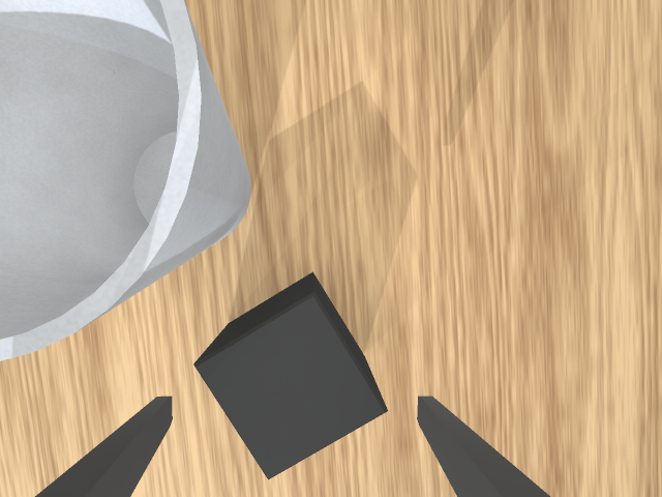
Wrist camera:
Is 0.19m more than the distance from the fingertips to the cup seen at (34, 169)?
yep
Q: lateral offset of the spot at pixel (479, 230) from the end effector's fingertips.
Best guess: 0.080m to the right.
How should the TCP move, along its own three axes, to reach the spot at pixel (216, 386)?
0.025m to the left, 0.003m up and 0.008m forward to reach the spot at pixel (216, 386).
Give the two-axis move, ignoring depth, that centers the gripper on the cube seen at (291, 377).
You'd go 0.002m to the left and 0.006m up.
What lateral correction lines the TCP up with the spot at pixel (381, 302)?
0.037m to the right.
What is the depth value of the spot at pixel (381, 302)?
It's about 0.139m away.
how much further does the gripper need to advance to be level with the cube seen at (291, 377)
I'd say 0.007m.
